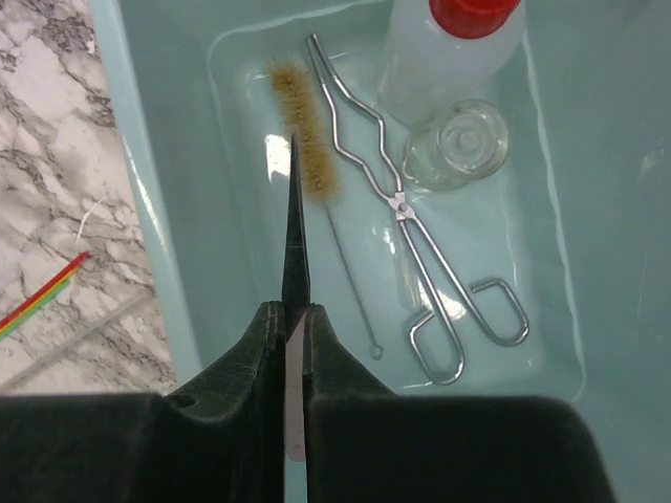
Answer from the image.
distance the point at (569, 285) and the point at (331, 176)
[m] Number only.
0.157

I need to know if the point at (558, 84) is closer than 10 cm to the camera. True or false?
False

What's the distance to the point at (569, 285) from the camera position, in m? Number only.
0.269

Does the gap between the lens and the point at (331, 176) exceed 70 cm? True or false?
False

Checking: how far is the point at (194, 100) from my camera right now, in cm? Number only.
22.0

